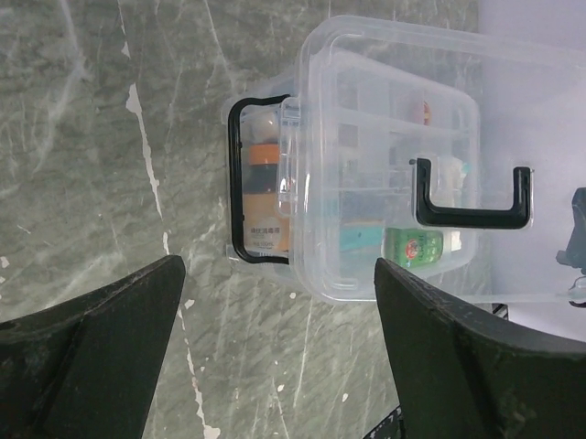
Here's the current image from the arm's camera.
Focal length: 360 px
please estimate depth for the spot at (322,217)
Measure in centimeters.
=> 21.2 centimeters
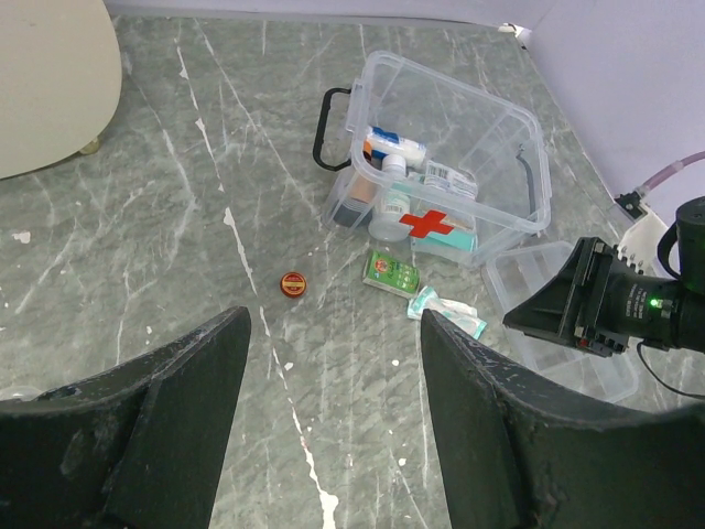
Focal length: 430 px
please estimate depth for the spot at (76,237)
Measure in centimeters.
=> 38.8 centimeters
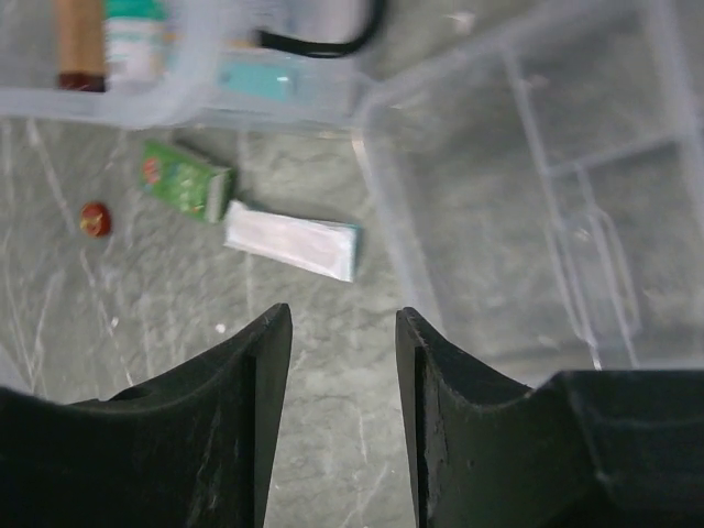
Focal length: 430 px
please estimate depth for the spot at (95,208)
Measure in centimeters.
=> 31.5 centimeters
